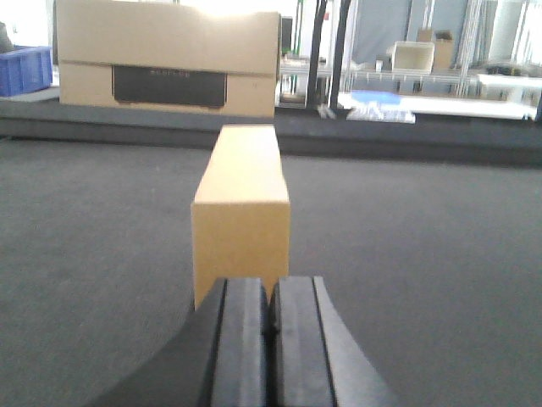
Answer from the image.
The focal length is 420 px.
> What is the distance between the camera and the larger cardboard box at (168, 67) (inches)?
Estimated at 35.9 inches.
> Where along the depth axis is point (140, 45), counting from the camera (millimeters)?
Roughly 900 millimeters from the viewpoint.
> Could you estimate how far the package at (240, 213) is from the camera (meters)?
Roughly 0.228 meters.
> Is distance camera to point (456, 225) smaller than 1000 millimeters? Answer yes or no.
yes
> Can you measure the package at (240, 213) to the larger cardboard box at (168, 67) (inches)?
It comes to 30.0 inches.
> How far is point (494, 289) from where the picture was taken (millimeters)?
Depth: 441 millimeters.
